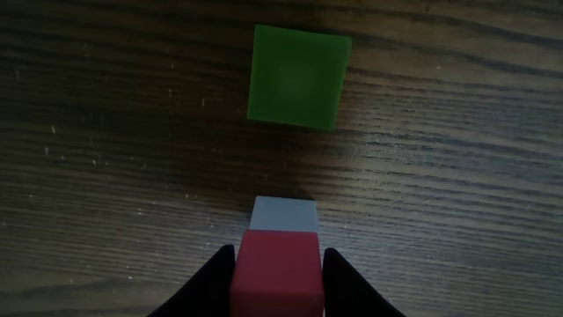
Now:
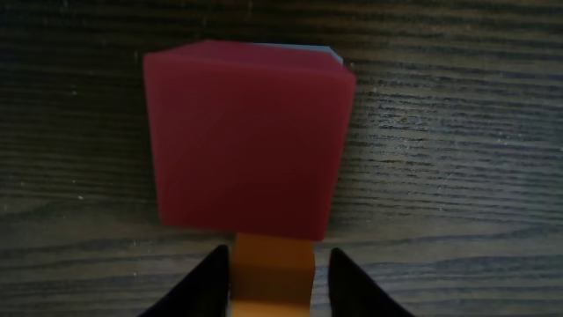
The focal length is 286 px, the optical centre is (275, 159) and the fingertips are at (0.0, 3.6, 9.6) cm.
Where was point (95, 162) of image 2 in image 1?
[146, 255]
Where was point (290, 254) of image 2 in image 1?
out of view
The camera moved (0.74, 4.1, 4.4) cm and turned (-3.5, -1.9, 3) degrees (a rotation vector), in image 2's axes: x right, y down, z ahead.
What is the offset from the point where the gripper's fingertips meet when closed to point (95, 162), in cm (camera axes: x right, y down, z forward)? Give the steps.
Same point in image 1: (146, 255)
Lens distortion: small
Corrected for the turn = (146, 255) rotated by (3.5, 1.9, -3) degrees = (164, 241)
Parallax in y = 241 − 162 = 79 px
Pixels from centre = 241 − 159 = 82 px
Depth = (focal length × move down − pixels from centre × move ahead) / parallax = (286 × 4.1 − 82 × 4.4) / 79 = (1172.6 − 360.8) / 79 = 811.8 / 79 = 10.3 cm
Right of the camera = (x − centre x) × depth / focal length = (95 − 275) × 10.3 / 286 = -6.5 cm
Down from the camera = (y − centre y) × depth / focal length = (162 − 159) × 10.3 / 286 = 0.1 cm
From the fingertips = (right, down, depth) − fingertips = (-6.5, 0.1, 10.3) − (0.0, 3.6, 9.6) = (-6.5, -3.5, 0.7) cm
Between the fingers? no
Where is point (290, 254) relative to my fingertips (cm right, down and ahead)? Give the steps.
Same point in image 1: out of view, so can't triangulate
Estimated depth ≈ 8.6 cm
Right of the camera = (x − centre x) × depth / focal length = (290 − 275) × 8.6 / 286 = 0.5 cm
Down from the camera = (y − centre y) × depth / focal length = (254 − 159) × 8.6 / 286 = 2.9 cm
From the fingertips = (right, down, depth) − fingertips = (0.5, 2.9, 8.6) − (0.0, 3.6, 9.6) = (0.5, -0.7, -1.0) cm
Between the fingers? maybe
